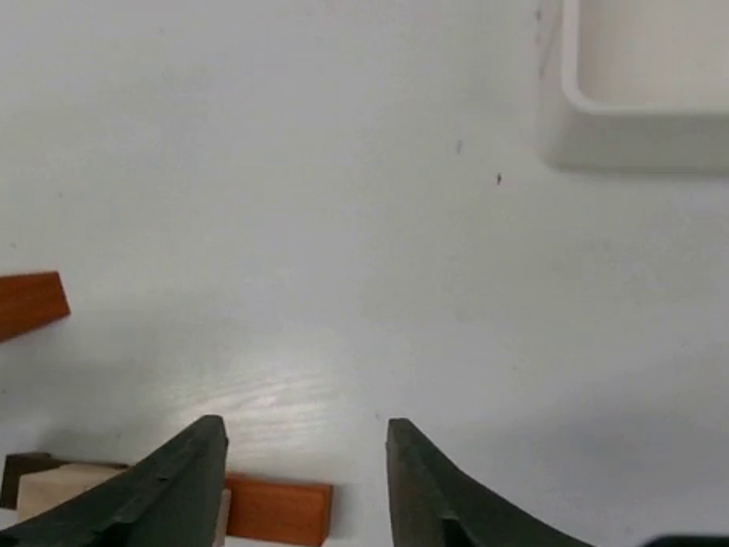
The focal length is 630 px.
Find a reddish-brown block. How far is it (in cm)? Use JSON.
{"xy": [15, 305], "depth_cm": 35.9}
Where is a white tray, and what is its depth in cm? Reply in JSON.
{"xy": [673, 70], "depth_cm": 34.4}
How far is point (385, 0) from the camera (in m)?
0.370
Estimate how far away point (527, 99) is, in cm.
35.4
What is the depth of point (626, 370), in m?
0.332
